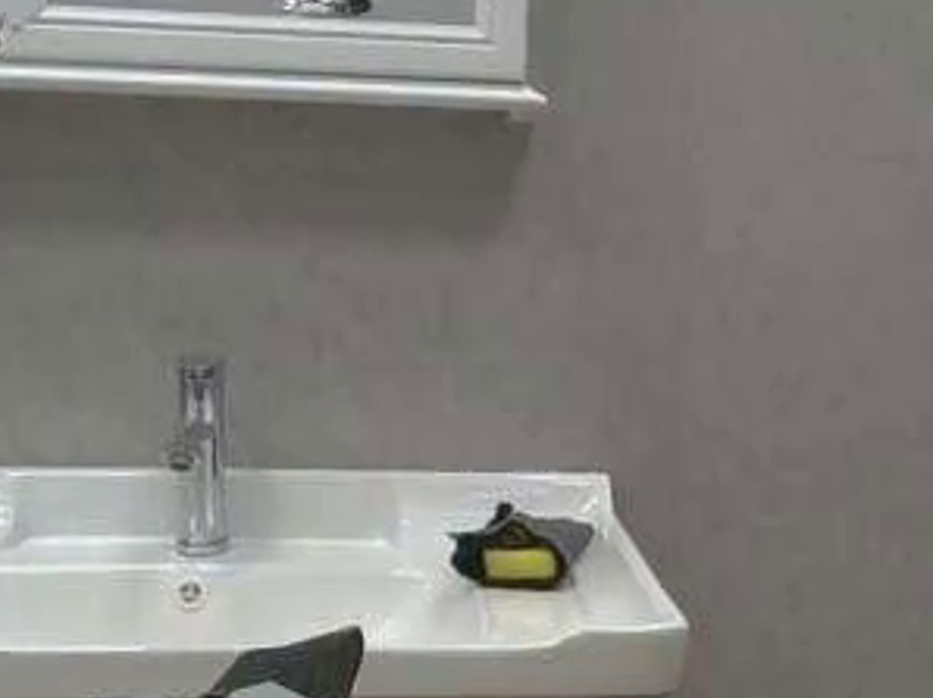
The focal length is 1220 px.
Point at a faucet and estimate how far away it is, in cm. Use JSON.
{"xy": [195, 455], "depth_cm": 114.4}
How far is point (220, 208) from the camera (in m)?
1.21
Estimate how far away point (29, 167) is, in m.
1.18
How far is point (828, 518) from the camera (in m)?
1.31
